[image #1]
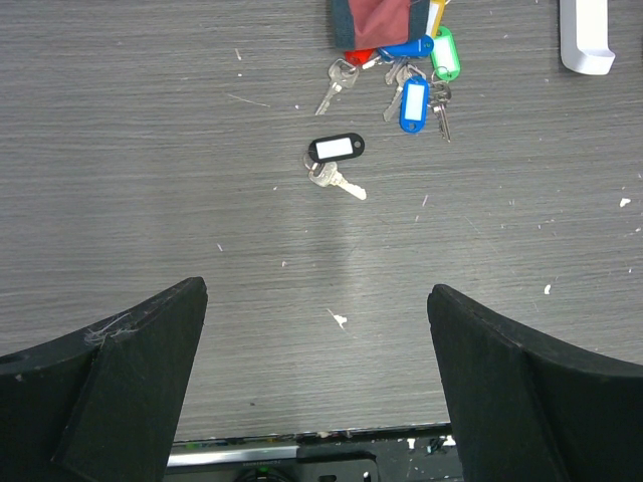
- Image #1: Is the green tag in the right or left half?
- Right.
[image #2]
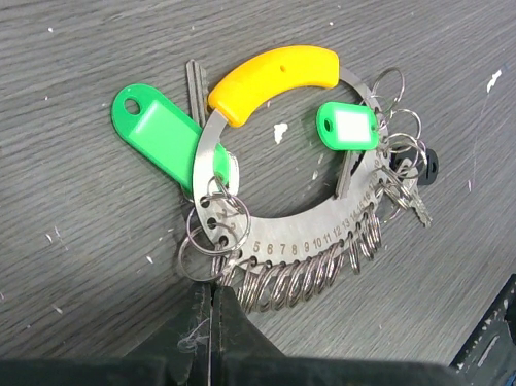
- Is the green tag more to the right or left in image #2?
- Left.
